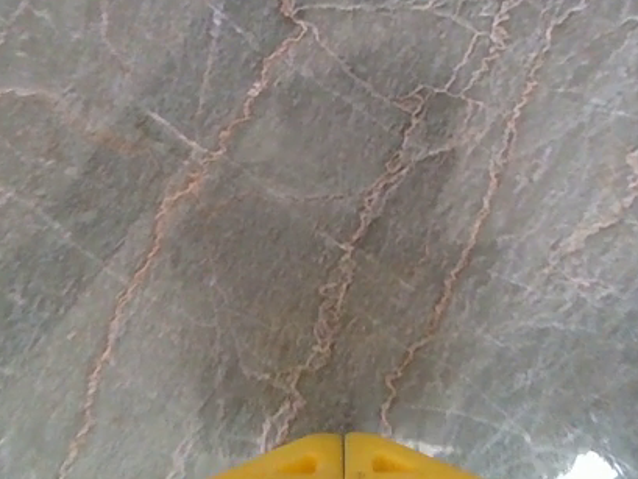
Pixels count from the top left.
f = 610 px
(1) For this image, is the point at (139, 85) less than 60mm away from the camera?
Solution: no
(2) Find the distance between the point at (163, 434) and the point at (55, 354). Measure in millimeters.
Solution: 23mm
(3) What depth would a depth sensor at the camera report for the point at (55, 354)? Measure in millimeters.
Solution: 106mm
(4) Determine whether the point at (163, 434) is located at a distance greater than 240mm from the camera.
Solution: no
(5) For this image, determine the depth of the point at (187, 447). Measure in millimeters.
Solution: 107mm
(6) What depth would a depth sensor at the camera report for the point at (259, 375)? Measure in millimeters.
Solution: 104mm
